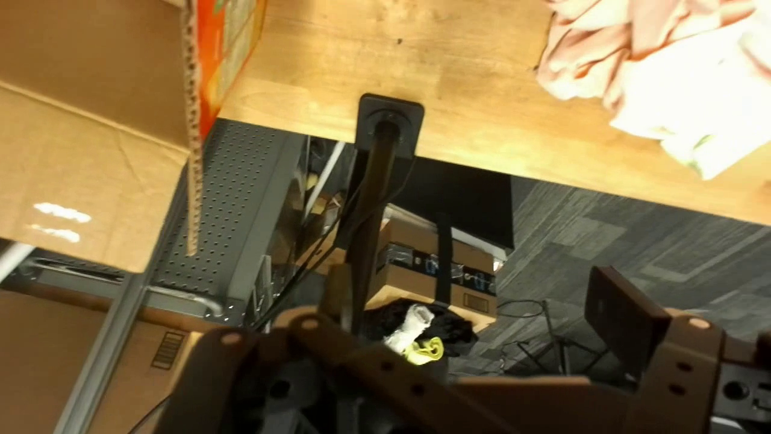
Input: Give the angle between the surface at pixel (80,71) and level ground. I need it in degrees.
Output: 88
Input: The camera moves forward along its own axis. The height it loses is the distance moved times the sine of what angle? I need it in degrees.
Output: 38
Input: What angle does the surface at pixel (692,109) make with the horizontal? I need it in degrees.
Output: 26
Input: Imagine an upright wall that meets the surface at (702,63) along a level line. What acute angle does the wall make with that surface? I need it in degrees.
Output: 85
